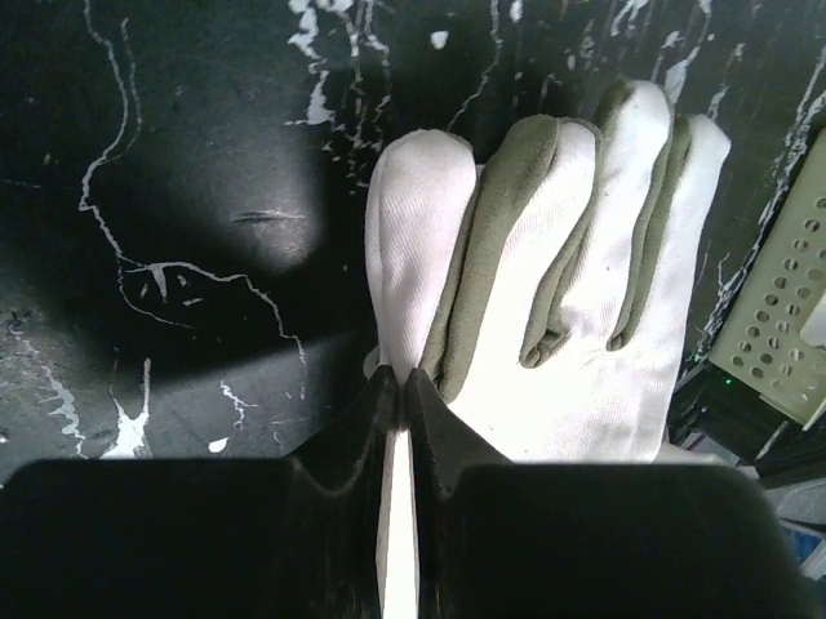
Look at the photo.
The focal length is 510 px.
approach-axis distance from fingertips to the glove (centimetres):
2.1
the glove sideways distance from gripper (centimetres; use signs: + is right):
3.8
